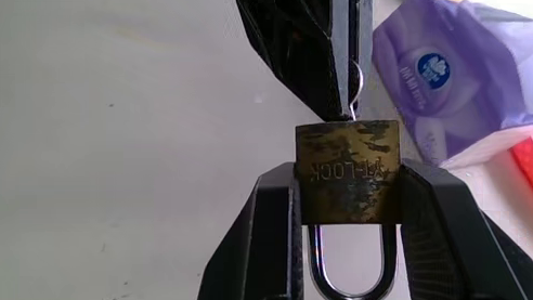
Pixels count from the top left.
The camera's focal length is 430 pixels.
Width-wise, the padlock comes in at 2.2 centimeters.
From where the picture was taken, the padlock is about 9.4 centimeters away.
